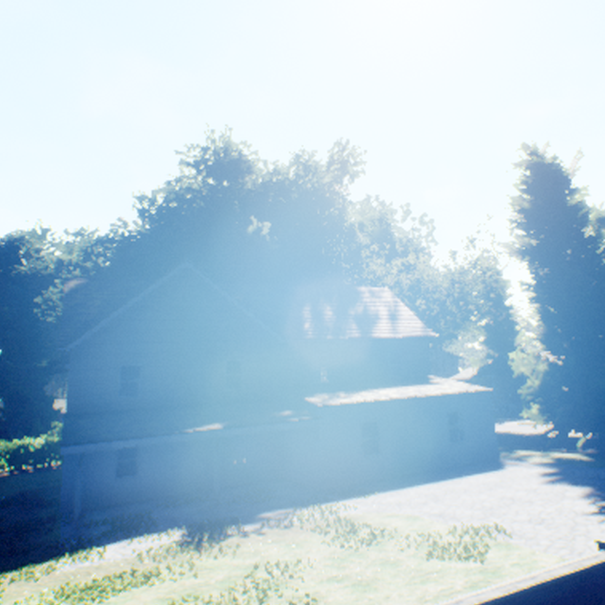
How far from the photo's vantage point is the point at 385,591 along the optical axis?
11.0 metres

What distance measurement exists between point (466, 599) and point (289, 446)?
19224 millimetres

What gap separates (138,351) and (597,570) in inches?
852

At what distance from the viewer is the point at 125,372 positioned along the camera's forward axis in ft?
85.4

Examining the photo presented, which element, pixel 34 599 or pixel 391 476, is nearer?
pixel 34 599

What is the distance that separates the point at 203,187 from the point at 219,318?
22.5 metres

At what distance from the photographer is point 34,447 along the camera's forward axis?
154 feet

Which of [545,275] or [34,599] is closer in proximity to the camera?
[34,599]

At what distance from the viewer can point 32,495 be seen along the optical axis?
97.0 feet

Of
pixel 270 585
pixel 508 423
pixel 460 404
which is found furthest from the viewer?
pixel 508 423

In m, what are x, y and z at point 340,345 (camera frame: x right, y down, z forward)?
(2.35, 2.42, 30.34)

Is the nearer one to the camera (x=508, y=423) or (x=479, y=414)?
(x=479, y=414)

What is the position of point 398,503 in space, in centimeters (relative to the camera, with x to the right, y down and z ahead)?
(348, 703, 1883)

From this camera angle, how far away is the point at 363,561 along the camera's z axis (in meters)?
13.1

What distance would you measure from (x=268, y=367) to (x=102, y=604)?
16717 mm

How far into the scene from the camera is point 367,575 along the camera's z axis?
12048mm

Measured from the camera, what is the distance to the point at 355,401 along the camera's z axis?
24363 millimetres

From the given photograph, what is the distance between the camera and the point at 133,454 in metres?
25.6

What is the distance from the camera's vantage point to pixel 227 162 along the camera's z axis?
44.3 m

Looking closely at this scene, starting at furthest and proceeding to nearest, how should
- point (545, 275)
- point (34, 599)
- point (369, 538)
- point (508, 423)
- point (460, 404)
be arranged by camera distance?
point (508, 423) > point (460, 404) > point (545, 275) > point (369, 538) > point (34, 599)

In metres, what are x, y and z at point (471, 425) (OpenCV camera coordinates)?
(8.87, 6.29, 26.78)

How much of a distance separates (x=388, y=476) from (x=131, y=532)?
11.3 metres

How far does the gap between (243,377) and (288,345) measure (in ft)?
9.92
